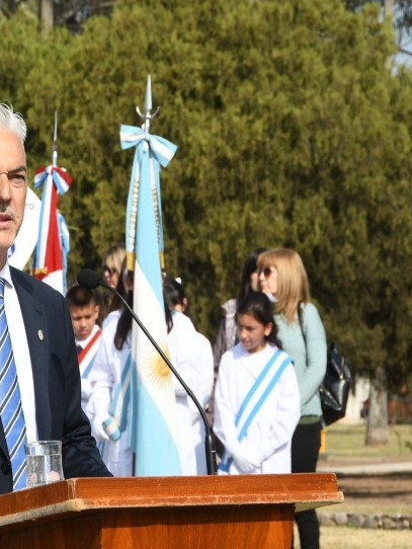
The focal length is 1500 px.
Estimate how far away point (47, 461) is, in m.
3.301
